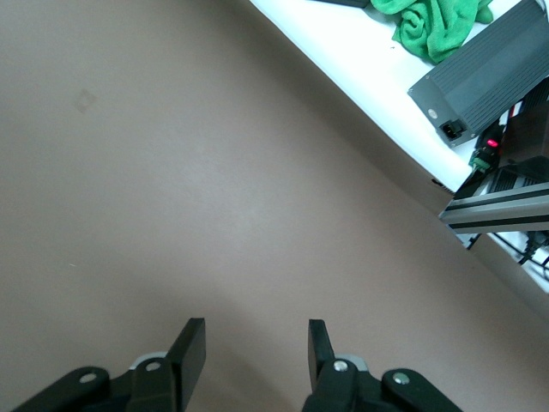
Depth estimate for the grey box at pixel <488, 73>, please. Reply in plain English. 49.3 cm or so.
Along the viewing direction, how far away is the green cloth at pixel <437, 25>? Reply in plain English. Close to 51.5 cm.
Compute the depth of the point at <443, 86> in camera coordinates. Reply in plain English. Close to 48.0 cm.
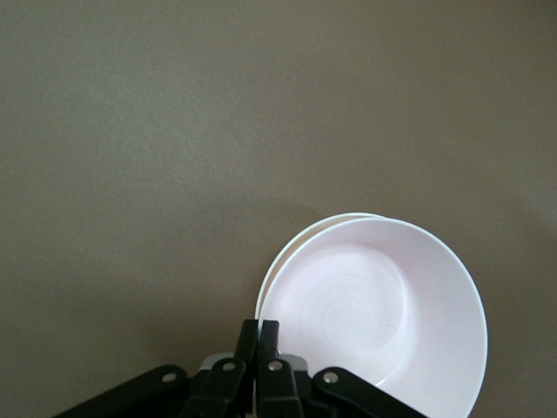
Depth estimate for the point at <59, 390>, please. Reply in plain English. 19.2 cm or so.
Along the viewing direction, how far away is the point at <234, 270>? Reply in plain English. Close to 21.8 cm.
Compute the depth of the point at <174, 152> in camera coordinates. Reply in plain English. Close to 21.3 cm.
